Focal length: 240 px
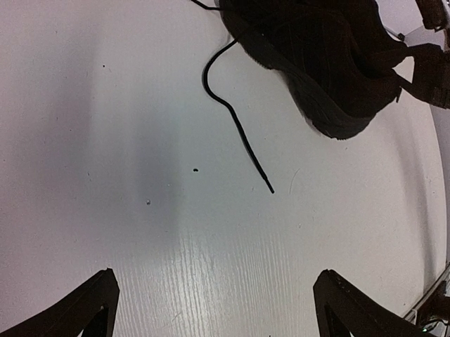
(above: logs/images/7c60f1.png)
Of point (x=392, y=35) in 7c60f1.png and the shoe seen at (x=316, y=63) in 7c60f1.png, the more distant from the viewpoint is point (x=392, y=35) in 7c60f1.png.
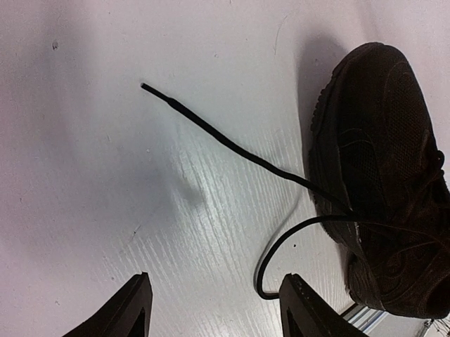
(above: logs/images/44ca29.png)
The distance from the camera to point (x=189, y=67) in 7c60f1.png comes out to 10 in.
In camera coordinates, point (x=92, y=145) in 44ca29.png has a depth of 5 in.
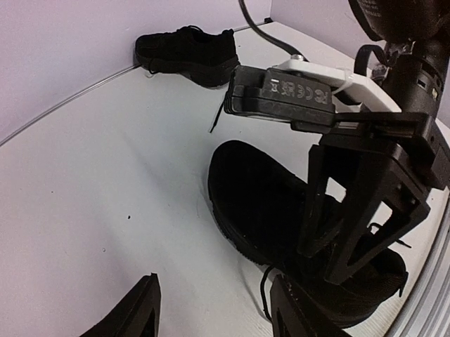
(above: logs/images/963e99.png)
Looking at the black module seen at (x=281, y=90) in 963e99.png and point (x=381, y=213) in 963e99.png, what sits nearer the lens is the black module seen at (x=281, y=90) in 963e99.png.
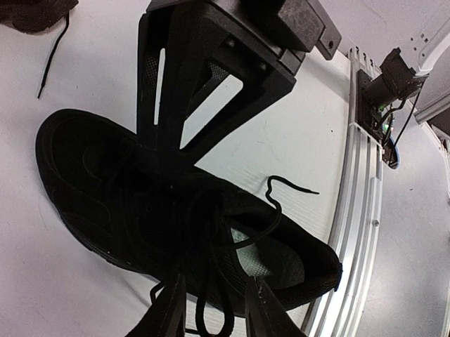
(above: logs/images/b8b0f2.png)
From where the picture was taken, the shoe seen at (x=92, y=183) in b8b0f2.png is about 6 in away.
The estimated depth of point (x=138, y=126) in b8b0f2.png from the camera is 5 in.
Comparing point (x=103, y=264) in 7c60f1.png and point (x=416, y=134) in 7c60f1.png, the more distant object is point (x=416, y=134) in 7c60f1.png.
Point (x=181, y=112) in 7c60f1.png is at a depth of 10 in.
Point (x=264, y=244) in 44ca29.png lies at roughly 7 in from the camera.
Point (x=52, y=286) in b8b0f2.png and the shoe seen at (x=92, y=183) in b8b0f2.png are 5 in apart.
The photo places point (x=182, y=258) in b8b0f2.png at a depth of 6 in.
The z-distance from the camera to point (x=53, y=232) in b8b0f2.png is 7 in.
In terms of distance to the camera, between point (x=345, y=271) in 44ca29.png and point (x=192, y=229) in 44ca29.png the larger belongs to point (x=345, y=271) in 44ca29.png.
